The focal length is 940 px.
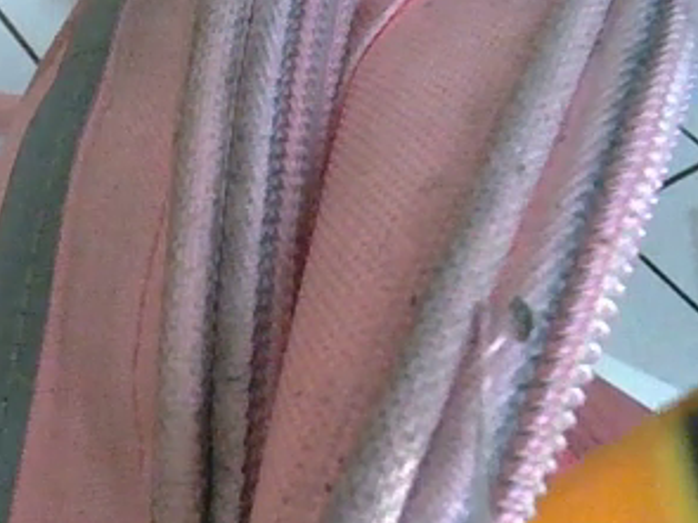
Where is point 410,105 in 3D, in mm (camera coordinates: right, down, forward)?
(5, -12, 78)

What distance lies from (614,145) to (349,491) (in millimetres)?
30

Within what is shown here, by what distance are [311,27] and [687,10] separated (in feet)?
0.095

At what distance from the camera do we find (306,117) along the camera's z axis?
80mm

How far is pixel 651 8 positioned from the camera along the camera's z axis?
0.248ft

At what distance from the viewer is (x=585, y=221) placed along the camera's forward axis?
6.6 cm

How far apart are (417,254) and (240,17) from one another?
0.089 ft

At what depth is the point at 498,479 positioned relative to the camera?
0.196 feet

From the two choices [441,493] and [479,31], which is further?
[479,31]

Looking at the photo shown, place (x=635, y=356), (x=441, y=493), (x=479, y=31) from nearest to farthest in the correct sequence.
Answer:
(x=441, y=493)
(x=479, y=31)
(x=635, y=356)

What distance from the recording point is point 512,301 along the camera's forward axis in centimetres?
6.4

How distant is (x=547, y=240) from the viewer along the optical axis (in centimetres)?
6.5

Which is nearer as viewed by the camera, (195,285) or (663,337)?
(195,285)

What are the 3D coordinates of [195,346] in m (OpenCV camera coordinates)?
(-0.012, 0.007, 0.072)

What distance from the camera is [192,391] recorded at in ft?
0.231

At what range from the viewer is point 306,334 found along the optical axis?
2.83 inches

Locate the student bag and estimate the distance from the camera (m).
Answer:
(349, 256), 0.073 m

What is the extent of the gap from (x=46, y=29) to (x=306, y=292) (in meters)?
0.473
